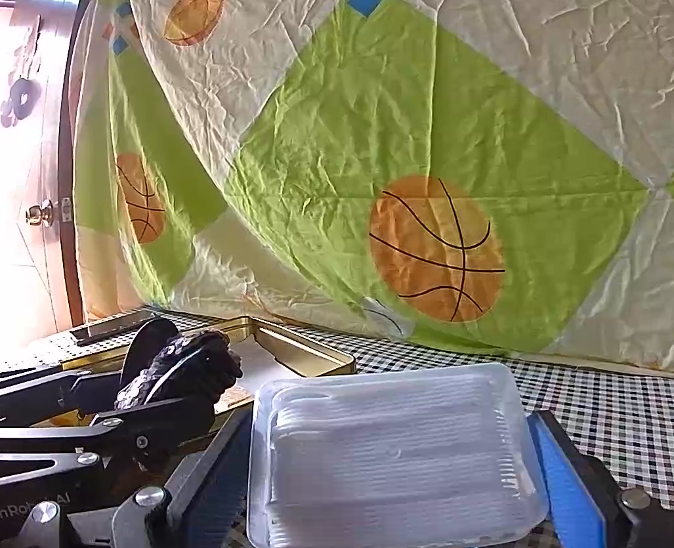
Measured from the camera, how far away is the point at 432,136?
0.406 meters

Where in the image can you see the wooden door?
[44,149]

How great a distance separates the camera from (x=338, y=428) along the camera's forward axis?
0.354ft

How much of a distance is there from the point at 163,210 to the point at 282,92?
0.294 m

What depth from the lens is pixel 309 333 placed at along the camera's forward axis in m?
0.553

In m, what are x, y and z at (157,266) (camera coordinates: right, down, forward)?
(-0.306, -0.017, 0.638)

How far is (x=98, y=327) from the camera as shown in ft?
1.947

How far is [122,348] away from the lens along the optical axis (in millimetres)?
381

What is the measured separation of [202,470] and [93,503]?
0.049m

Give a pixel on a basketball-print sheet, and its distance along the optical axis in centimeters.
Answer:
[451, 149], 39.9 centimeters

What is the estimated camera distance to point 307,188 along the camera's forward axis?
19.13 inches

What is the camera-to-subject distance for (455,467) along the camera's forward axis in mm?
94

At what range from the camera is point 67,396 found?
0.515 feet

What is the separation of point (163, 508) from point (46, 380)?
0.453 feet

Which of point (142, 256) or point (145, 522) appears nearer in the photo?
point (145, 522)

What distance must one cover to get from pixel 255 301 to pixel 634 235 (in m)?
0.500

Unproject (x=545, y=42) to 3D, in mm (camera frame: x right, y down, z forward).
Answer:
(207, -250, 332)

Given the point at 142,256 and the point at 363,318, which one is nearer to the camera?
the point at 363,318

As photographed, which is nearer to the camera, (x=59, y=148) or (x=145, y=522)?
(x=145, y=522)
